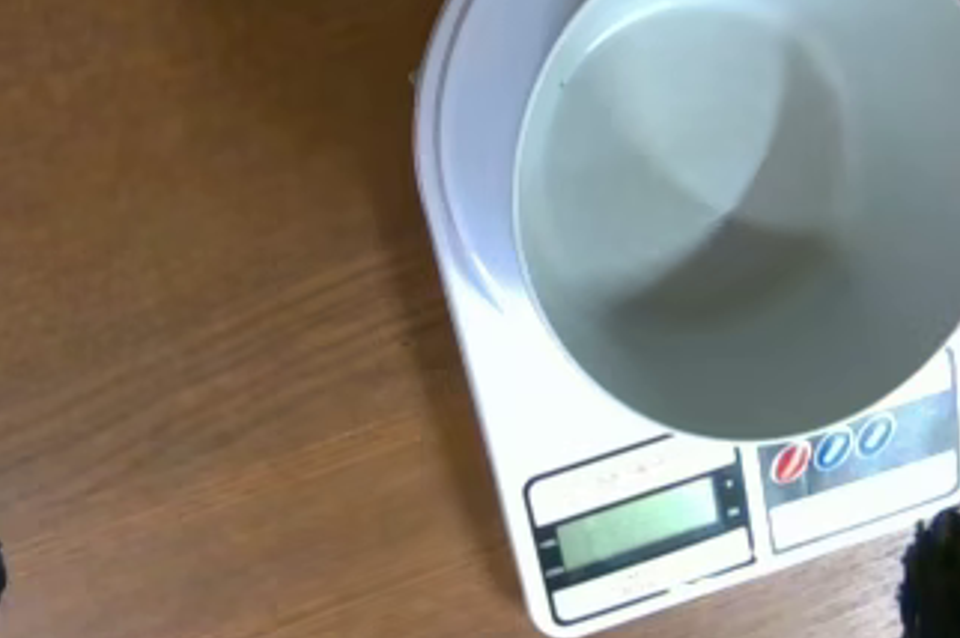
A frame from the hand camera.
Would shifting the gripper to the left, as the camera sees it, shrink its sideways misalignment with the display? No.
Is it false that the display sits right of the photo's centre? No.
